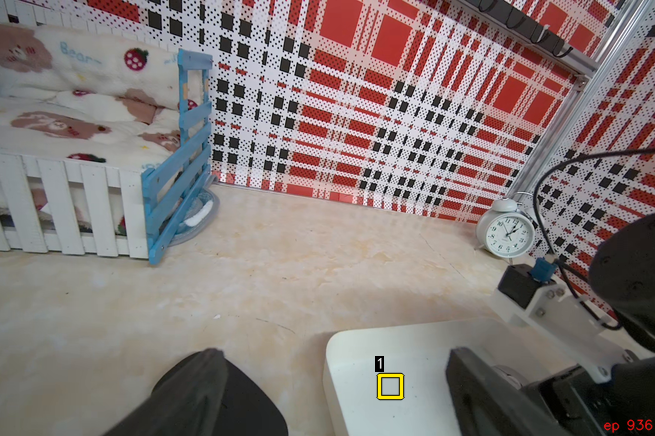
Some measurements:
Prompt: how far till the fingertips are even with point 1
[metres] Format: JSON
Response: {"result_m": 0.099}

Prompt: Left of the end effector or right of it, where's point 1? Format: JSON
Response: {"result": "right"}

